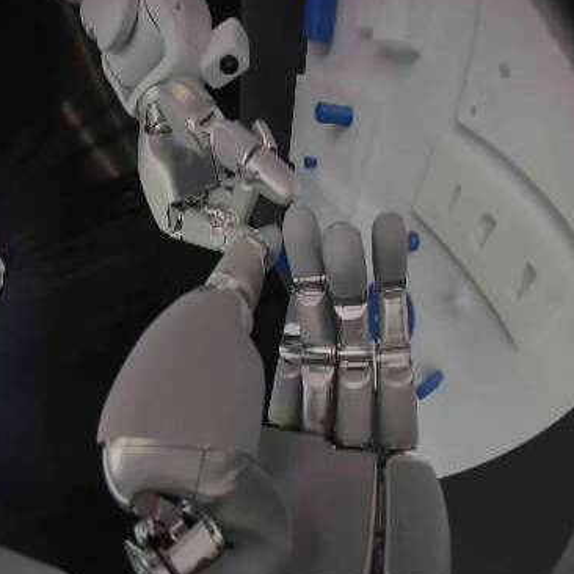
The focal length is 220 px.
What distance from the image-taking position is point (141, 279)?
2.404ft

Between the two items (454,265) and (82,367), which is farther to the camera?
(82,367)

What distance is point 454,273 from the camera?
5.27 inches

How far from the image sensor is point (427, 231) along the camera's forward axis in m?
0.151

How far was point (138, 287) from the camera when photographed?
709mm

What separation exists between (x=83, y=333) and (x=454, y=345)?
98.5 centimetres

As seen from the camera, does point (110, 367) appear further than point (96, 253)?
No

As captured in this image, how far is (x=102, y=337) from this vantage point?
22.56 inches

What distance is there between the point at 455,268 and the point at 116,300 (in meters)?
0.943

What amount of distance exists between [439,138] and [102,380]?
0.840 metres

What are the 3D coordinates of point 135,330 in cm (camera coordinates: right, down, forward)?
(-51.4, 11.2, 61.2)

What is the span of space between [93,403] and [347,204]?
0.768m

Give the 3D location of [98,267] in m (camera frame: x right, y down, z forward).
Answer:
(-0.854, -0.089, 0.744)

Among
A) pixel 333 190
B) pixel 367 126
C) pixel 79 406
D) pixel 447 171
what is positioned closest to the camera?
pixel 447 171

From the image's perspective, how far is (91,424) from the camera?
0.410m

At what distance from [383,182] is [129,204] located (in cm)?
128.3

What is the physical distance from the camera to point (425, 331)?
17.3cm

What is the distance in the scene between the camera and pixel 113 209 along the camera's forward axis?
949mm

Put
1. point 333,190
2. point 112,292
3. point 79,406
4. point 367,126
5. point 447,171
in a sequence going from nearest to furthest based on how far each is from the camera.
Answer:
point 447,171, point 367,126, point 333,190, point 79,406, point 112,292

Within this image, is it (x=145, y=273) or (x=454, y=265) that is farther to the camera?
(x=145, y=273)

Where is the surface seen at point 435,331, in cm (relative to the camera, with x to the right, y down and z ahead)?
(12.9, 2.8, 16.1)

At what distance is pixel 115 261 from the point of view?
773 mm
